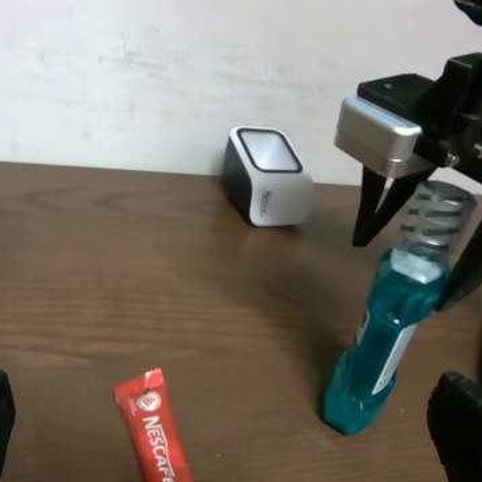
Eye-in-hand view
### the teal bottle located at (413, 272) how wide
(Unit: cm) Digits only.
3.2

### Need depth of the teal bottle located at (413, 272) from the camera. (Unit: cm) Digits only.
24.0

